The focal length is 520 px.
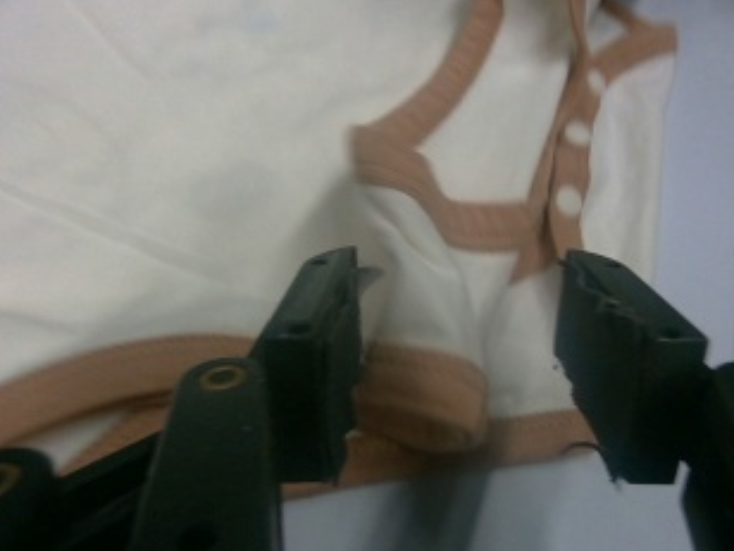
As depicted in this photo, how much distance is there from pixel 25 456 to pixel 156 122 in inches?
4.65

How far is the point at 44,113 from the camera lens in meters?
0.158

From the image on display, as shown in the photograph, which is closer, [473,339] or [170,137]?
[473,339]

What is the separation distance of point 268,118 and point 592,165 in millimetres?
102

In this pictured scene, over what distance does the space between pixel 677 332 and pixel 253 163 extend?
0.120m

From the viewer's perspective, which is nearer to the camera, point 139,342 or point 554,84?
point 139,342

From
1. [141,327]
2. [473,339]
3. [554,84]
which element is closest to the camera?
[473,339]

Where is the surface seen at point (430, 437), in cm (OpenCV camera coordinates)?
(1.4, 3.5, 11.1)

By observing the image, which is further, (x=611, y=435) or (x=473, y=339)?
(x=473, y=339)

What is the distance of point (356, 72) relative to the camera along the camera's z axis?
0.565 ft

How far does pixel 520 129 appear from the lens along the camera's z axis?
16.4cm

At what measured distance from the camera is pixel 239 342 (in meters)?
0.122

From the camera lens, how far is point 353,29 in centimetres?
18.2

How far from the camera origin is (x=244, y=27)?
0.180m

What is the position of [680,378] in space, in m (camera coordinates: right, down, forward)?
(0.043, 0.014, 0.068)

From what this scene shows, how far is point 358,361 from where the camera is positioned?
0.095 meters

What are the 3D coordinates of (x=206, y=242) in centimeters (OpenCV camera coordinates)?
(-4.2, -0.9, 14.0)

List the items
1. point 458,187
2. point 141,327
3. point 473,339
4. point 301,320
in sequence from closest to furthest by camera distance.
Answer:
point 301,320, point 473,339, point 141,327, point 458,187

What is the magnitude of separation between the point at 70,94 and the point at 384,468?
0.142 metres

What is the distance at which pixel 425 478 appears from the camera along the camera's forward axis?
11.4 cm

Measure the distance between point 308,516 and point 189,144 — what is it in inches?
4.20

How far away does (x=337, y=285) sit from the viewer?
3.57 inches

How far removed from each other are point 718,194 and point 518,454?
4.40 inches
